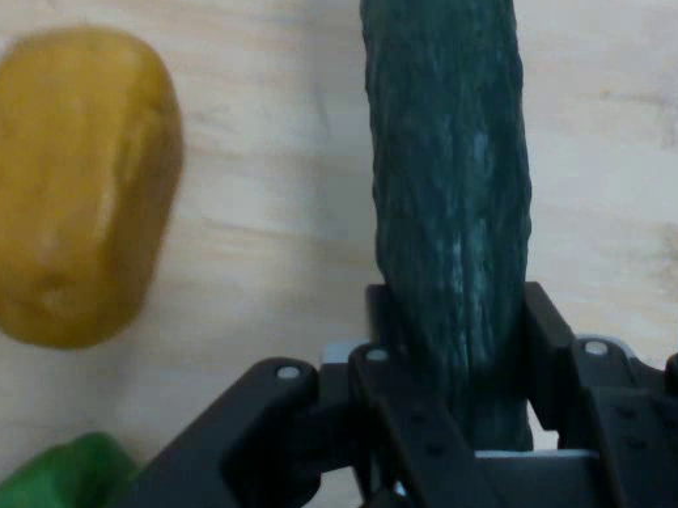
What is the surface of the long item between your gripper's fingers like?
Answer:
It is bumpy and wrinkled, with ridges running along its length.
Pick the nearer of the spot at pixel [611, 252] and the spot at pixel [397, 113].
Answer:
Going with the spot at pixel [397, 113].
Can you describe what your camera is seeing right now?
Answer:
A long dark green cucumber sits between the black fingers of my gripper, over a pale surface with a faint grain. To the left is a yellow-brown, potato-like object, and part of a bright green object shows in the bottom-left corner.
Find the distance between the spot at pixel [62, 287] and the camera.
Answer:
20.0 centimeters, roughly.
Depth check: is the yellow-brown potato seen at [63, 185] in front of the spot at pixel [263, 348] from the camera's point of view? Write 1 for yes and 0 for no.
Answer:
1
Compare the spot seen at [262, 266] with the long dark green cucumber seen at [444, 161]: which one is closer to the camera?
Answer:
The long dark green cucumber, by the look of it.
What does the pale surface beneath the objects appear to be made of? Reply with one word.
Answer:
Wood
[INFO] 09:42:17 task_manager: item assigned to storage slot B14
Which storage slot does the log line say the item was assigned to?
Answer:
Slot B14
